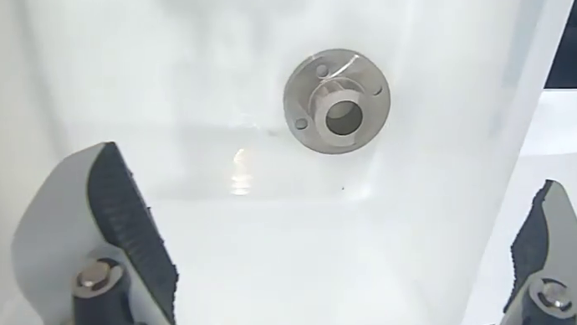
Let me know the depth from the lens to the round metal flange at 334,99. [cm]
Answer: 19.0 centimetres.
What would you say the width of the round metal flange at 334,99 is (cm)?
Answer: 5.4 centimetres.
